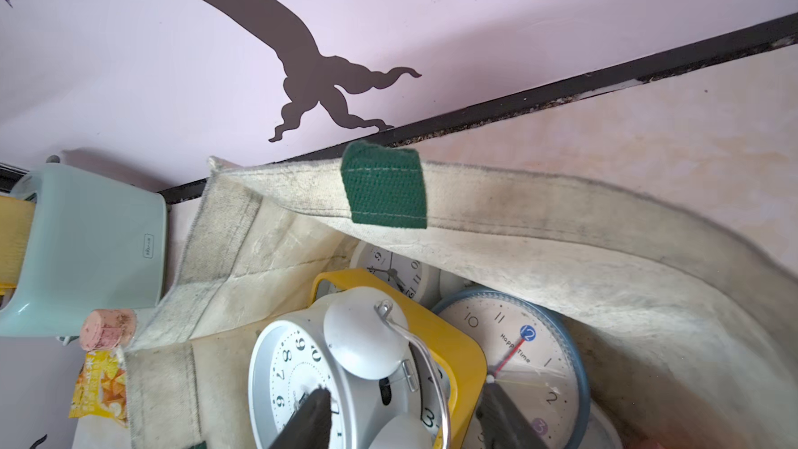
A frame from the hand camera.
The location of the yellow square clock at <451, 342>: how do I move the white twin-bell alarm clock at <359, 394> there, using the camera's left/right, up/down and forward/back?
2.2 in to the right / 0.3 in up / 2.0 in forward
Which horizontal direction does the blue-rimmed round clock at <531, 360> take toward the white twin-bell alarm clock at <359, 394> in this image, right or left?
left
Is the gripper's fingertip position short of the blue-rimmed round clock at <531, 360> after moving 8.5 in forward?
no
